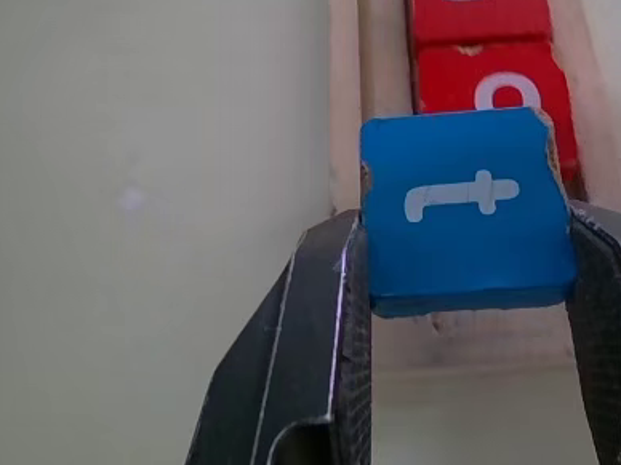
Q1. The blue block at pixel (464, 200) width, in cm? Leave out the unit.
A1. 3.1

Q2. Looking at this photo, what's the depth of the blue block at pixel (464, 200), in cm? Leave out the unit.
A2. 9.6

